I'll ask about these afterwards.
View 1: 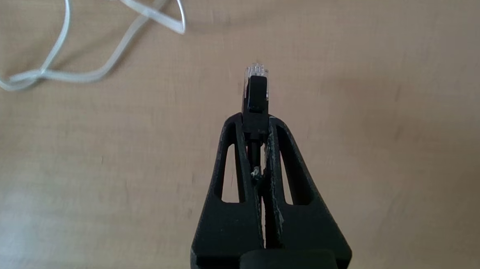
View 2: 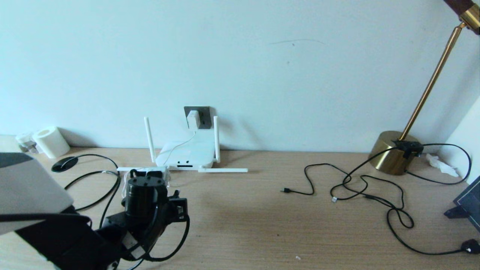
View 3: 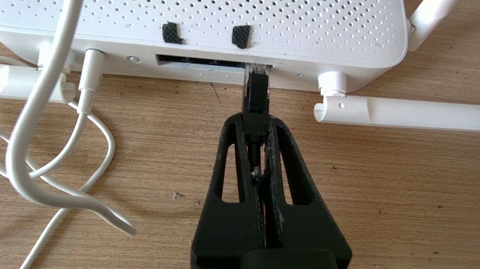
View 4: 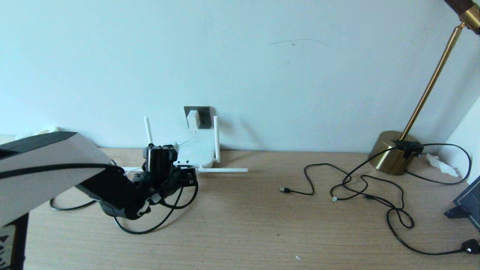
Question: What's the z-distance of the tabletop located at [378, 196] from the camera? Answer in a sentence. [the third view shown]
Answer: The z-distance from the camera to the tabletop located at [378, 196] is 15.1 centimetres.

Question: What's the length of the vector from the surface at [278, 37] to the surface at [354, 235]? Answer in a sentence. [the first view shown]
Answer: As the crow flies, the surface at [278, 37] to the surface at [354, 235] is 13.3 centimetres.

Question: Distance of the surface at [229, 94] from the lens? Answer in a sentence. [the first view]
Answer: The surface at [229, 94] sits 17.4 centimetres from the camera.

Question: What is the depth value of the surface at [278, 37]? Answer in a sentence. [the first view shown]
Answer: The surface at [278, 37] lies at roughly 18.3 centimetres from the camera.

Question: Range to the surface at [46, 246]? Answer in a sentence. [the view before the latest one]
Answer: The surface at [46, 246] appears at a camera distance of 12.1 centimetres.

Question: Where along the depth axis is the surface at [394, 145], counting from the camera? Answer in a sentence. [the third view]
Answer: Looking through the camera, the surface at [394, 145] is about 16.0 centimetres away.

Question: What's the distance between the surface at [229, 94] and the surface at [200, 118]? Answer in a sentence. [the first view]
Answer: From the surface at [229, 94] to the surface at [200, 118] it is 2.4 centimetres.

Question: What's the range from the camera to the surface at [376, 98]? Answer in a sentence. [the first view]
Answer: Seen from the camera, the surface at [376, 98] lies at a depth of 16.8 centimetres.

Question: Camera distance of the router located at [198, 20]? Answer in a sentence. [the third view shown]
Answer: The range from the camera to the router located at [198, 20] is 11.9 centimetres.

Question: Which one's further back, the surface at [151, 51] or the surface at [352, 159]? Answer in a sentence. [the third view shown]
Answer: Between the surface at [151, 51] and the surface at [352, 159], the one lying at greater depth is the surface at [352, 159].

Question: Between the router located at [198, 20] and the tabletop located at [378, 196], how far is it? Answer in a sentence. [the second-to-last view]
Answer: Taking depth into account, the tabletop located at [378, 196] and the router located at [198, 20] are 13.4 centimetres apart.

